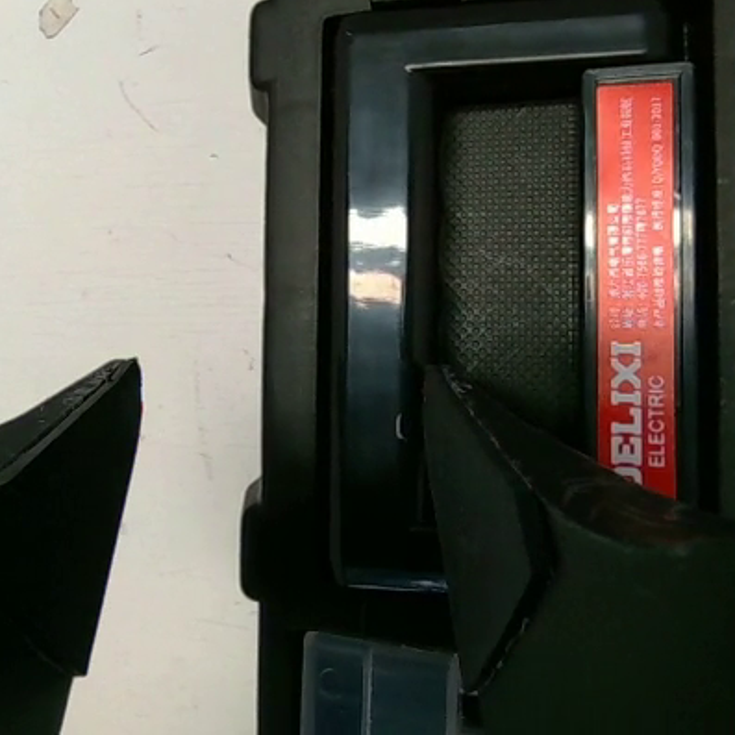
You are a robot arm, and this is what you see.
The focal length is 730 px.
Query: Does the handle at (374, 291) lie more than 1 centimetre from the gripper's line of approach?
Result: Yep.
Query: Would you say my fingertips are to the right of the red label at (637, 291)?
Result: Nope.
